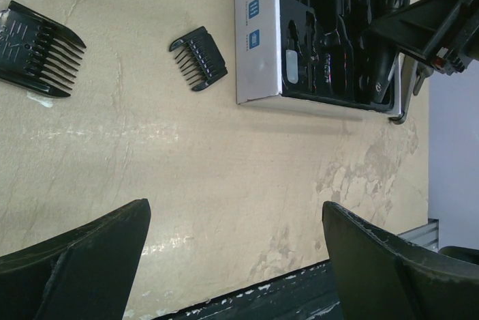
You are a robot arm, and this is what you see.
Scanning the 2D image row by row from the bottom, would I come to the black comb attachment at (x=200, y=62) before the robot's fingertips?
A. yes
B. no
B
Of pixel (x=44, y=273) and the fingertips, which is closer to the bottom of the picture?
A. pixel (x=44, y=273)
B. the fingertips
A
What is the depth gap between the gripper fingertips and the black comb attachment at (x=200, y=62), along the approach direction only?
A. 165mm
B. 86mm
A
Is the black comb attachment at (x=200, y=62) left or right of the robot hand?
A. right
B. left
B
